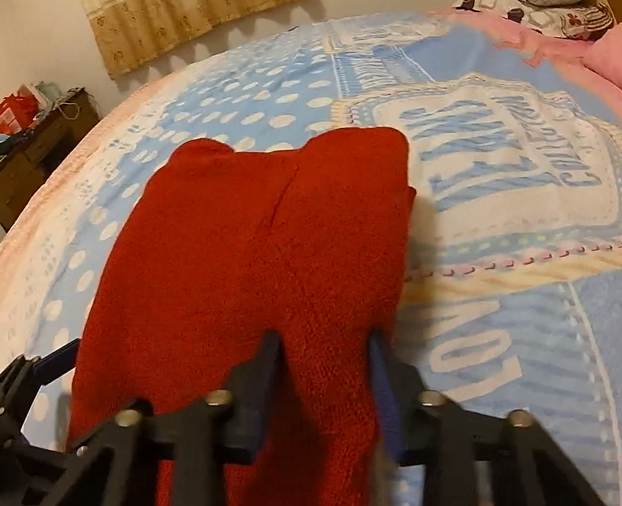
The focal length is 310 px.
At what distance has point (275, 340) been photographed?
0.112m

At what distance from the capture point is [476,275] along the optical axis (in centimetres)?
15.8

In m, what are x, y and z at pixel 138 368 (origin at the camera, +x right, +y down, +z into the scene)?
(-0.091, 0.060, 0.137)

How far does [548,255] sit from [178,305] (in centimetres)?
21.2

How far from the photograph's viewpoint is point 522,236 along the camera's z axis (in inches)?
6.37

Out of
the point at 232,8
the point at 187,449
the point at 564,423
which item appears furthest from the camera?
the point at 232,8

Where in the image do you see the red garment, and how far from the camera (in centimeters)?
[259,226], 15.5 centimeters

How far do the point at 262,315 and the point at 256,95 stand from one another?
1.355 feet

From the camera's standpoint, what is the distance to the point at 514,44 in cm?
40.0

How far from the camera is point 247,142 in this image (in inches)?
12.78

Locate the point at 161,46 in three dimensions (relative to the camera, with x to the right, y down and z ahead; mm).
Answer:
(-995, -1360, 1529)

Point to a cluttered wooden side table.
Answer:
(28,156)

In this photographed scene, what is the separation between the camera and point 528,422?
58 mm

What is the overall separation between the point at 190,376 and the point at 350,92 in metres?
0.356

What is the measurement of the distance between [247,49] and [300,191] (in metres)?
0.987

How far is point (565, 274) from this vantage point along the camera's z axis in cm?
13.5

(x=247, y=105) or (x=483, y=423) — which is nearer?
(x=483, y=423)

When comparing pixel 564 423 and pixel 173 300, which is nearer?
pixel 564 423

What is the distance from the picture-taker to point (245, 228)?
16.0cm
